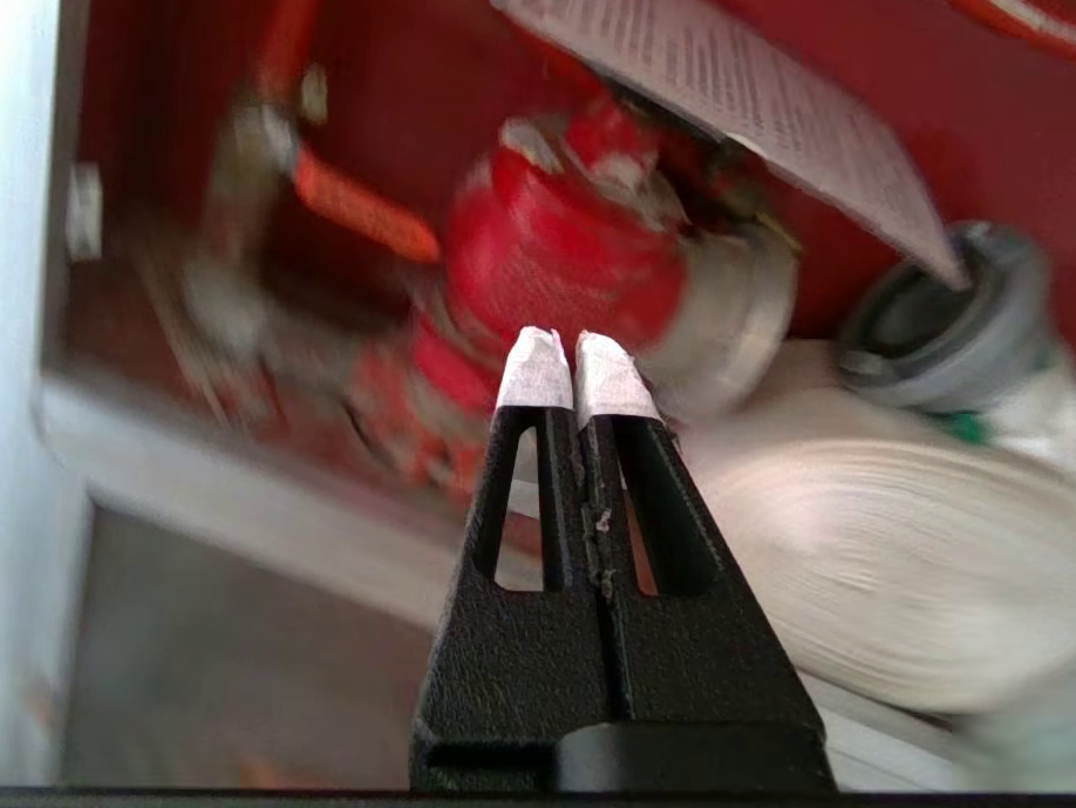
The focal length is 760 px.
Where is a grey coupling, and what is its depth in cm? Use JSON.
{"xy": [947, 316], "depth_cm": 37.1}
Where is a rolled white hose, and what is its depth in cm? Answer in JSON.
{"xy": [925, 550], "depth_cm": 42.2}
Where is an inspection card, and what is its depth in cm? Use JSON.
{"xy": [724, 93], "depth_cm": 27.8}
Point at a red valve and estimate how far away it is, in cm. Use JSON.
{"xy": [571, 246], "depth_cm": 33.5}
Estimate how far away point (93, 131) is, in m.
0.315
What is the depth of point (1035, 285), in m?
0.353
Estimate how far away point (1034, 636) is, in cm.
43.7
